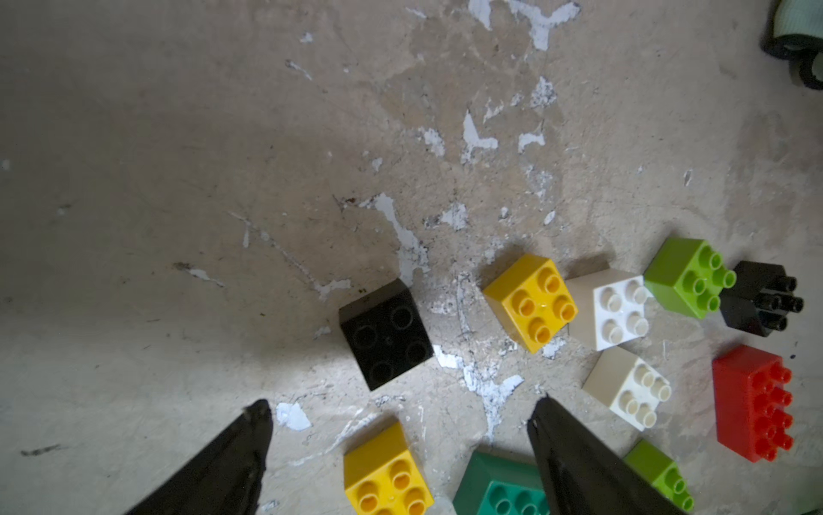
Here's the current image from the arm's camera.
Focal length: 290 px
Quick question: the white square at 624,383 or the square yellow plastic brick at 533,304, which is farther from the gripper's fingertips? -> The white square
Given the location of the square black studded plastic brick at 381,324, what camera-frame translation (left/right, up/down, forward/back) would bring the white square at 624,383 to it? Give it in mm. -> Left by 129mm / up by 39mm / back by 38mm
